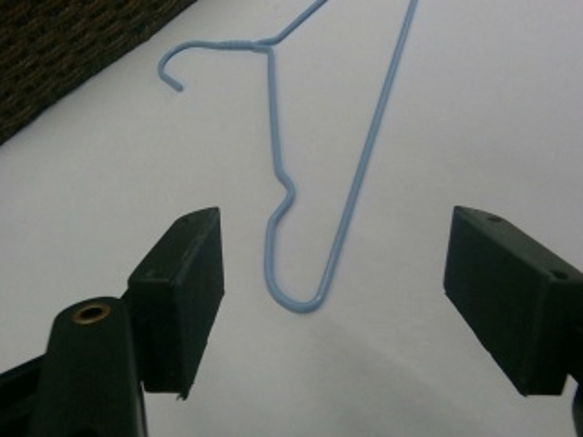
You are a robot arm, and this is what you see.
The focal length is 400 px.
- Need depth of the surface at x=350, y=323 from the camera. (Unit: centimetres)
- 18.3cm
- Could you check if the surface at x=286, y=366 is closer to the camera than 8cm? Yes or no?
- No
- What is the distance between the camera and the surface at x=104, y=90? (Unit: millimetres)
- 338mm
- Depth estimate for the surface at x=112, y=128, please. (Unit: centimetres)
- 30.8cm
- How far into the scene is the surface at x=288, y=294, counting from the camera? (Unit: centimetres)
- 19.8cm
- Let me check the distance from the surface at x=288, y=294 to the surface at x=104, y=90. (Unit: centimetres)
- 25.7cm
